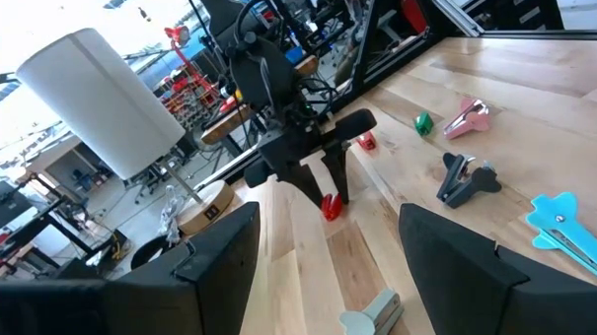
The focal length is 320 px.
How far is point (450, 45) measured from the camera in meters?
0.660

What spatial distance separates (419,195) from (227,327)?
1.051 feet

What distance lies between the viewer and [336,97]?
75.4 centimetres

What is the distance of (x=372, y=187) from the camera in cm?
42.2

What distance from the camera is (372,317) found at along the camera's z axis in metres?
0.245

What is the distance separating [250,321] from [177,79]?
4742mm

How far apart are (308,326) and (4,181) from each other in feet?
14.830

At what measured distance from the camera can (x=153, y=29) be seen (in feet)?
13.594

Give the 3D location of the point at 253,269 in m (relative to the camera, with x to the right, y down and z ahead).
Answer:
(-0.014, 0.031, 0.097)

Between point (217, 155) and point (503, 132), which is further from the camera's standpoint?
point (217, 155)

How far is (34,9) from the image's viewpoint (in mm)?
3860

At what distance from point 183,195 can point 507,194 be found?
659mm

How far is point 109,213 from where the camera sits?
447.7 centimetres

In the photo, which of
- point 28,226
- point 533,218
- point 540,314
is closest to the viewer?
point 540,314

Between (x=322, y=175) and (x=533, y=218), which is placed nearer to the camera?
(x=533, y=218)

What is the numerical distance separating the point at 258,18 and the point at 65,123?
1.380 feet

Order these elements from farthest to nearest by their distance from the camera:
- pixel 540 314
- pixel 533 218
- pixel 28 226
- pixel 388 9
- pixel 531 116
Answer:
pixel 28 226 → pixel 388 9 → pixel 531 116 → pixel 533 218 → pixel 540 314

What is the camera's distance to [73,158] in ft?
14.485

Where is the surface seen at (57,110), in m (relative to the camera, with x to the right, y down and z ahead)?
(-0.421, -0.099, 0.561)

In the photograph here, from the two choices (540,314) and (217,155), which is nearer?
(540,314)

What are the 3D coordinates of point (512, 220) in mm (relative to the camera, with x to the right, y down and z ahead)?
(180, 44, 262)

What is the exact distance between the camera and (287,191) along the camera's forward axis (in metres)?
0.573

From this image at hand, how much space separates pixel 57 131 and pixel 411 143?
510.6 centimetres
